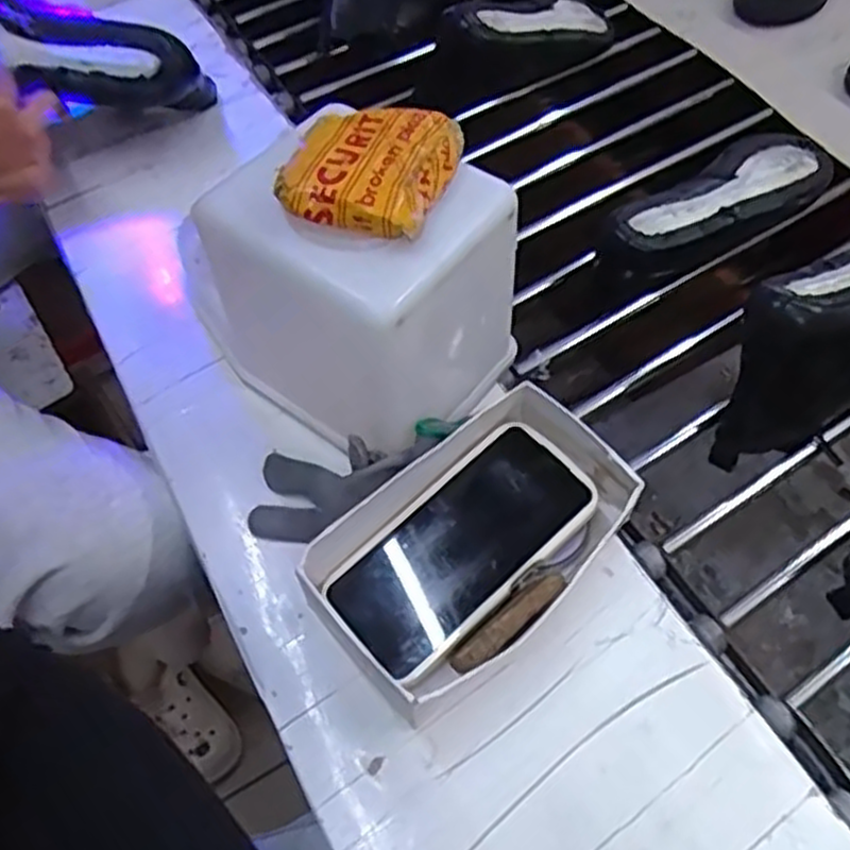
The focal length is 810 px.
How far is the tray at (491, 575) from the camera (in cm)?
48.1
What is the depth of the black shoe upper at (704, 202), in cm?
70.2
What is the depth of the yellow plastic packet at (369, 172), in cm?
45.3
